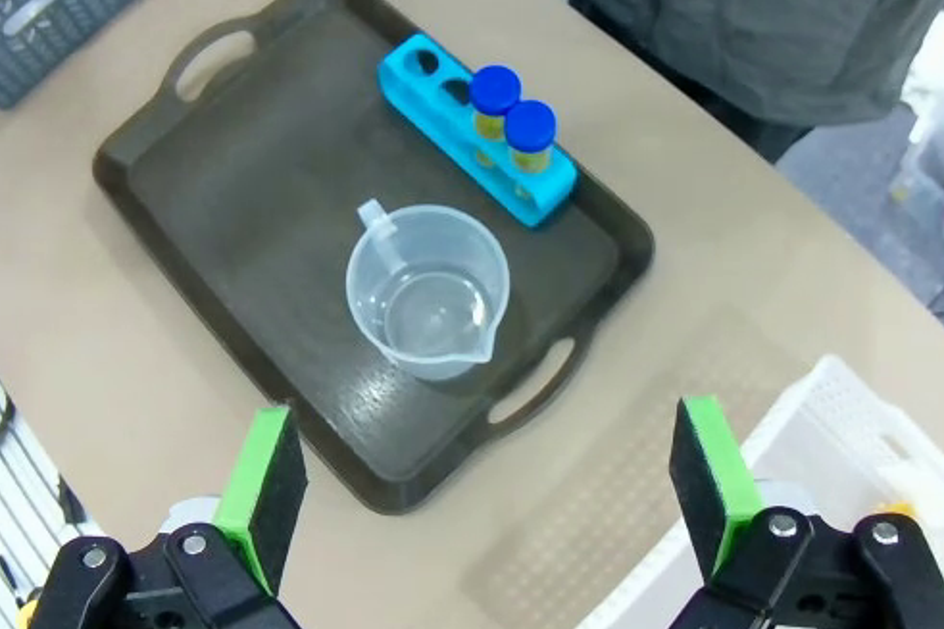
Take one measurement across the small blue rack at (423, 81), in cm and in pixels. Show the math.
True span ≈ 17.3 cm
Opposite edges: (393, 51), (560, 203)
Span in the image = √((560 - 393)² + (203 - 51)²) = 226 px
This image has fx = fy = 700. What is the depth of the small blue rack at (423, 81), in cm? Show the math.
Distance from the camera = focal length · true span / span in the image = 700 · 17.3 / 226 = 53.6 cm
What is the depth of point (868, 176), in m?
1.535
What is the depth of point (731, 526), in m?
0.098
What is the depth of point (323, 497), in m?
0.467
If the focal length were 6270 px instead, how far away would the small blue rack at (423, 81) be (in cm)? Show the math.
Distance from the camera = focal length · true span / span in the image = 6270 · 17.3 / 226 = 480.0 cm
